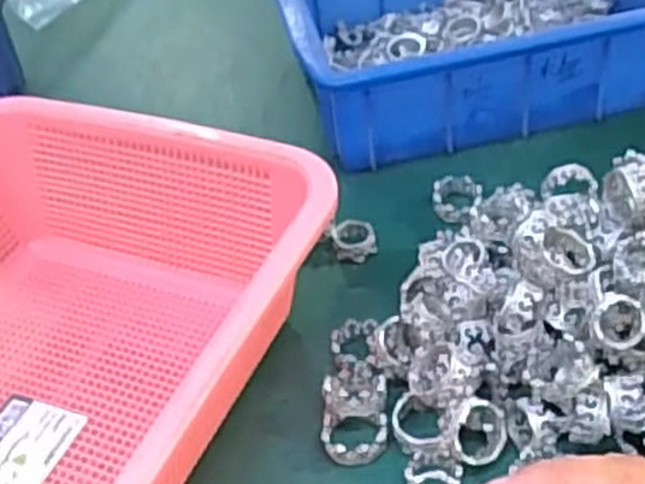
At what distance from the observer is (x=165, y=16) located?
69.1cm

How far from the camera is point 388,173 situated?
517mm

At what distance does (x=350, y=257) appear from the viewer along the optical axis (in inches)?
18.40

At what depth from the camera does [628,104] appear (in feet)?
1.730

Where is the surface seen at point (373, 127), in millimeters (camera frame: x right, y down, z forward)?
(29, -64, 498)

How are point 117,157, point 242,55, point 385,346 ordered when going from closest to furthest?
point 385,346 < point 117,157 < point 242,55

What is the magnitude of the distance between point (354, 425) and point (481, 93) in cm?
21.2

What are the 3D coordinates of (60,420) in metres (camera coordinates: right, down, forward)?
(-0.119, 0.081, 0.409)

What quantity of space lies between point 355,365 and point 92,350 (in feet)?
0.446

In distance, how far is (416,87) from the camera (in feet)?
1.589

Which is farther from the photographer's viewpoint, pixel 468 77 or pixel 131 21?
pixel 131 21

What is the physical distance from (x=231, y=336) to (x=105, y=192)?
17.3 cm

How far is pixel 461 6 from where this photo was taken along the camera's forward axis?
0.588 metres

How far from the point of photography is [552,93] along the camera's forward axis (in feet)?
1.677

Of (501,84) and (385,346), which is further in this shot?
(501,84)

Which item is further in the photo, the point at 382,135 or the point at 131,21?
the point at 131,21

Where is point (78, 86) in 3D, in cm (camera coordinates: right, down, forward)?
(-17.1, -10.9, 63.1)

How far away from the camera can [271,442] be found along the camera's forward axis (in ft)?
1.286

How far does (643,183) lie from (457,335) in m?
0.106

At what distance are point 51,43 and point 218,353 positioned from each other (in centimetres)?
40.8

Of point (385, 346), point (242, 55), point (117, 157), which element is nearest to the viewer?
point (385, 346)

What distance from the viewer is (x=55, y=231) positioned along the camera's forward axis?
0.498m

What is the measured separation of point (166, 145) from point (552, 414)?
0.732ft
